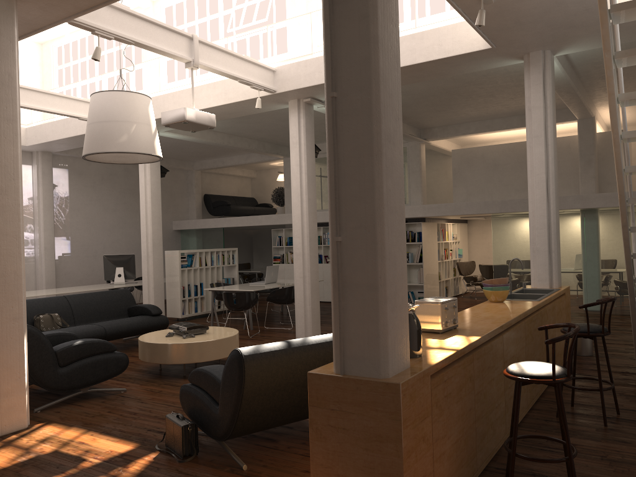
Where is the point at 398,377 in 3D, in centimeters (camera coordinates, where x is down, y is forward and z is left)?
(89, 350, -51)

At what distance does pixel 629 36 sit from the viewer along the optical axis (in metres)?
8.34

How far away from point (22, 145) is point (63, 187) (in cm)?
225

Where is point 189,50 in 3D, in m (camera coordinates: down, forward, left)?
(-3.05, 8.95, 2.09)

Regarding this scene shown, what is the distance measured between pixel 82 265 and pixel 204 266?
205 inches

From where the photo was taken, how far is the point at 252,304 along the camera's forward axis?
12.2 meters

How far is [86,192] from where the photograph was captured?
18177 millimetres

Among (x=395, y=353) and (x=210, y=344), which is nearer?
(x=395, y=353)

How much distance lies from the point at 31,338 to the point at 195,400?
8.89ft

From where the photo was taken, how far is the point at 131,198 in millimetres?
19731

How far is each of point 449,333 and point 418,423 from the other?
62.8 inches

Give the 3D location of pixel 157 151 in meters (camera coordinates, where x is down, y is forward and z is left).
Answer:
(-1.54, 9.81, 2.86)

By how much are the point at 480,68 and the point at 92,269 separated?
14.0 m

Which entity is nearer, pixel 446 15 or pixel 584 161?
pixel 446 15

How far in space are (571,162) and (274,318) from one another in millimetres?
9115

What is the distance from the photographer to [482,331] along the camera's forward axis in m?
5.09

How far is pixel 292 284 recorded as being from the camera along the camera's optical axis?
14.2 m

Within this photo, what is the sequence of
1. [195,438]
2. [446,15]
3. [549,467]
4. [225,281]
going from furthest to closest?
[225,281]
[446,15]
[195,438]
[549,467]

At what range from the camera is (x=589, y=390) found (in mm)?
5909

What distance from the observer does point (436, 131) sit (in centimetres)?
1647

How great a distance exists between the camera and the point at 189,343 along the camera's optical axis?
836 cm

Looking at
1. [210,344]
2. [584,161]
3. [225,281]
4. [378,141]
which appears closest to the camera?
[378,141]

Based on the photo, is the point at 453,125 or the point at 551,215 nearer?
the point at 551,215
